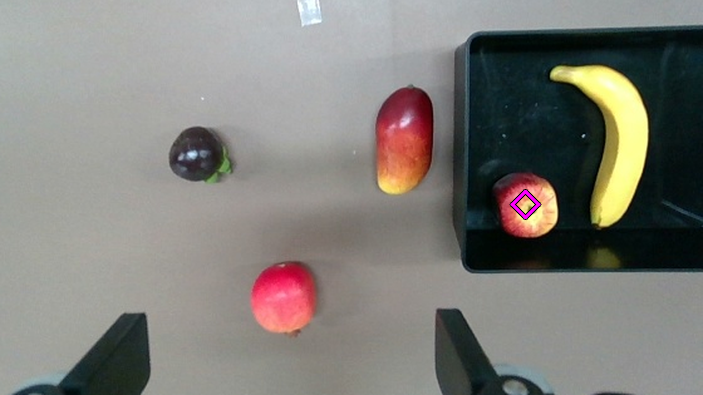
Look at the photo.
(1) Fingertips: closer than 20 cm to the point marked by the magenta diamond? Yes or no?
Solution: No.
